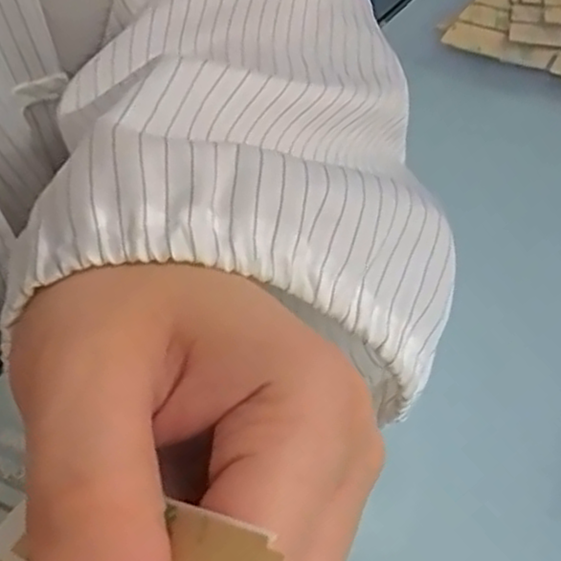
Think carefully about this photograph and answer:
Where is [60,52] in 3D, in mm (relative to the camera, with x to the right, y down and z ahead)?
(-80, -84, 291)

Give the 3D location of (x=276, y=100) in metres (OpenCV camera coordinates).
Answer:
(-0.001, -0.052, 0.220)

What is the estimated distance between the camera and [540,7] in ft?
1.302

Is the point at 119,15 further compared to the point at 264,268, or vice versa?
the point at 119,15

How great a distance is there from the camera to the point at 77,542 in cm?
11.1

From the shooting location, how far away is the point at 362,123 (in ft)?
0.840

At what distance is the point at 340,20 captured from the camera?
0.290 m

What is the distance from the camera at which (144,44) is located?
258 mm

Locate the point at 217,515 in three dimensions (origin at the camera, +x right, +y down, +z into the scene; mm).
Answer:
(-10, 38, 120)

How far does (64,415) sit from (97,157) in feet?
0.204

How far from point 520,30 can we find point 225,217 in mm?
291

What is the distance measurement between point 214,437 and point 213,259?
0.038 m

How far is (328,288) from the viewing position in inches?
6.62

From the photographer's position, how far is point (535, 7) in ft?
1.307

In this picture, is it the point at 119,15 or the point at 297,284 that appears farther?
the point at 119,15

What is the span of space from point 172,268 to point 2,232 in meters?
0.137

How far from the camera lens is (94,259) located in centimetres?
15.1

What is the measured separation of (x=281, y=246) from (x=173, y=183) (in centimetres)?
2.6

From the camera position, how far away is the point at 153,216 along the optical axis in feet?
0.512

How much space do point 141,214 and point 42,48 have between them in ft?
0.521
